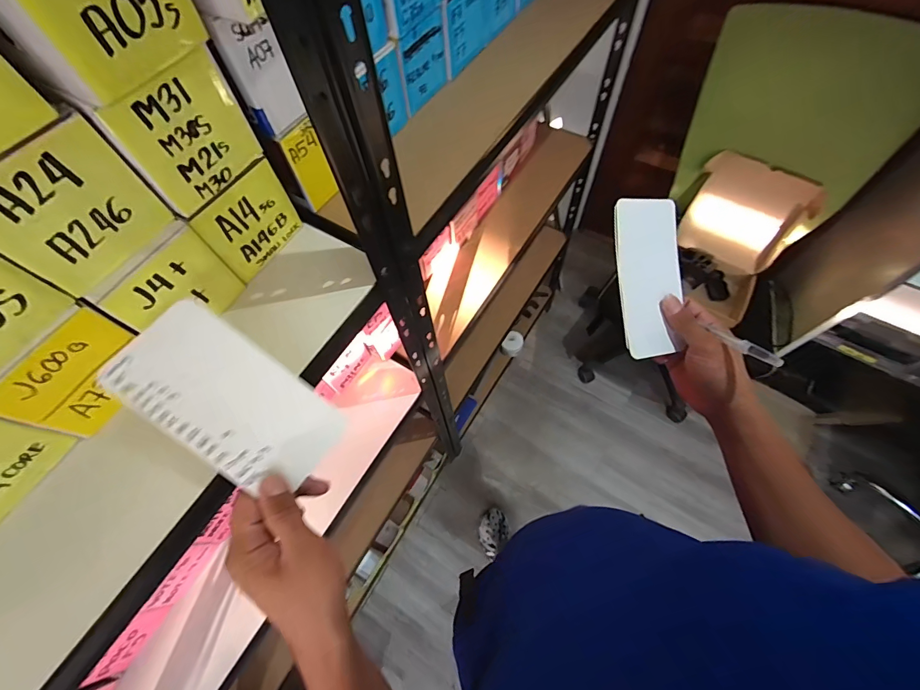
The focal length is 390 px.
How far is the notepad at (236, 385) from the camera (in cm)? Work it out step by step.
Edges: (138, 335), (315, 469)
Physical size ~ 17.3 cm
Size in the image = sqrt((315 - 138)**2 + (469 - 335)**2) = 222 px
Distance from the camera = focal length * physical size / size in the image = 390 * 17.3 / 222 = 30.4 cm
